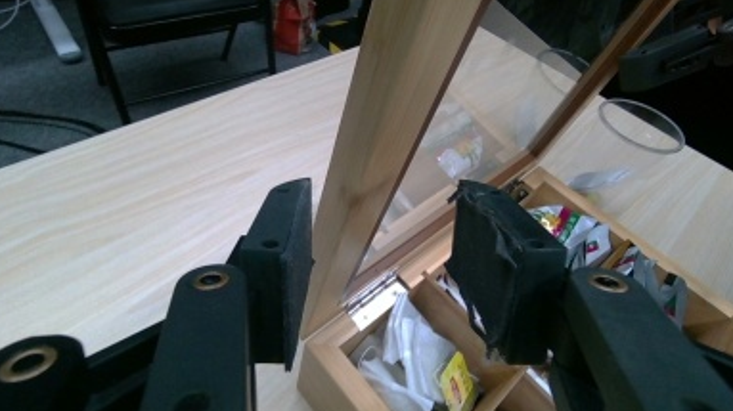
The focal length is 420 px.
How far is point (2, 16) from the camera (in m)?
1.51
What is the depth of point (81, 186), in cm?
33.6
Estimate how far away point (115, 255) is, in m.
0.30
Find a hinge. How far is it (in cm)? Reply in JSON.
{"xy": [372, 302], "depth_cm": 22.6}
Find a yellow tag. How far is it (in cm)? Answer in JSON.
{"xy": [456, 379], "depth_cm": 21.8}
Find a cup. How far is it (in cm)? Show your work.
Location: (636, 138)
Opposite edges: (591, 133), (652, 173)
Size in pixels = √((652 - 591)² + (173 - 133)²) = 73 px
Physical size ≈ 6.1 cm
Distance = focal length × physical size / size in pixels = 420 × 6.1 / 73 = 35.1 cm
